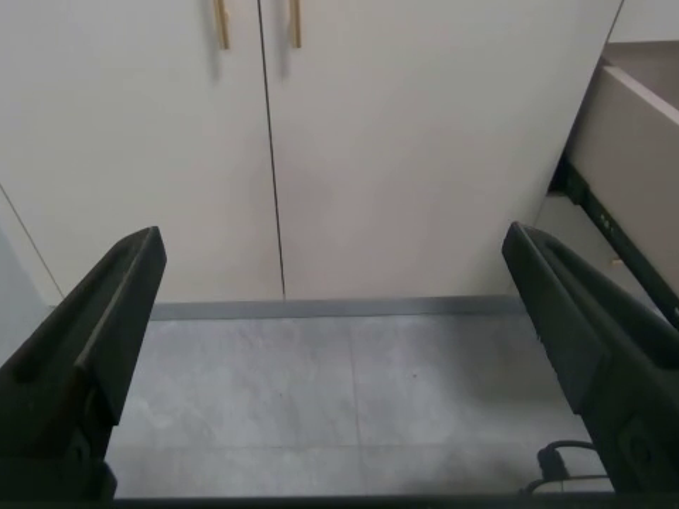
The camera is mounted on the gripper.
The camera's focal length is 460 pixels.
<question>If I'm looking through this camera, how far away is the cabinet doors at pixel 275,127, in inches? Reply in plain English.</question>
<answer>The cabinet doors at pixel 275,127 lies at roughly 24.2 inches from the camera.</answer>
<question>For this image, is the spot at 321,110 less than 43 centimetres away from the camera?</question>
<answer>No</answer>
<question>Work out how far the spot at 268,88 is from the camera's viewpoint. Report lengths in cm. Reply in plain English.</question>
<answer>The z-distance from the camera to the spot at 268,88 is 57.5 centimetres.</answer>
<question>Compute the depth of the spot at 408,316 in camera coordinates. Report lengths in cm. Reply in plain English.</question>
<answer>From the lens, the spot at 408,316 is about 98.7 centimetres away.</answer>
